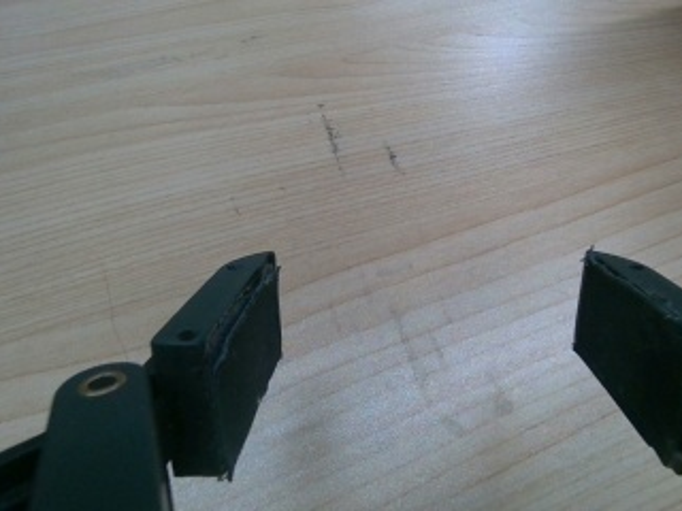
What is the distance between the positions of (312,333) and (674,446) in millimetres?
111

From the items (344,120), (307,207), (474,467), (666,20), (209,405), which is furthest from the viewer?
(666,20)

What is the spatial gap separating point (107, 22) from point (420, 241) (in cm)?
20.7

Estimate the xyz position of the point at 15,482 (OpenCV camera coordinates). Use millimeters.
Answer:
(-41, 29, 63)

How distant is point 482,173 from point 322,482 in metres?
0.132

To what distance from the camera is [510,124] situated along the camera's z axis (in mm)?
204

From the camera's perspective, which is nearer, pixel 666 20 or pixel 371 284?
pixel 371 284

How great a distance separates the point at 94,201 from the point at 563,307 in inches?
7.31

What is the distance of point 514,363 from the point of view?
0.150m

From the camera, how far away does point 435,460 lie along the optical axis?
13.7 centimetres

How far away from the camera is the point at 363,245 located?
17.7cm

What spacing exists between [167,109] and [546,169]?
0.172m

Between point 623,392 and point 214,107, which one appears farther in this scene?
point 214,107

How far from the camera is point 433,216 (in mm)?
182

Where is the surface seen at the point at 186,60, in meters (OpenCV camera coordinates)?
(-0.076, -0.096, 0.235)

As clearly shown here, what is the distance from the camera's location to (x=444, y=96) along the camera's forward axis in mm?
215

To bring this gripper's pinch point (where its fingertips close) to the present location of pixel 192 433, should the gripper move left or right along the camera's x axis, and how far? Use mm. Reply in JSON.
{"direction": "left", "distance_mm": 42}

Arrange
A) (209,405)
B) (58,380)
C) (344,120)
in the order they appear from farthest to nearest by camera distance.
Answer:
(344,120) → (58,380) → (209,405)

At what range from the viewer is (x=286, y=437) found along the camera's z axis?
5.65 inches

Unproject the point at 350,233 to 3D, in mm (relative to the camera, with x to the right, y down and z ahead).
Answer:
(4, -9, 180)

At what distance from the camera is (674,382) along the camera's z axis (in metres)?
0.069

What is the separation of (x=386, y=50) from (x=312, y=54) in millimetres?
38

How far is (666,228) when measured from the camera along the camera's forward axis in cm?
17.2

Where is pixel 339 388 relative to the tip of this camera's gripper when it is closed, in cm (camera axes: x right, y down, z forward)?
(-2.0, 3.6, 3.8)

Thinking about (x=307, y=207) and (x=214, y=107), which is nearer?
(x=307, y=207)

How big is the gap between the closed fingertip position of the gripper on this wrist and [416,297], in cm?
5.3

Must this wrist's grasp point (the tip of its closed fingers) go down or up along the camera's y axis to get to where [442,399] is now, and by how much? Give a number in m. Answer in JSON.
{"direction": "down", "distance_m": 0.039}
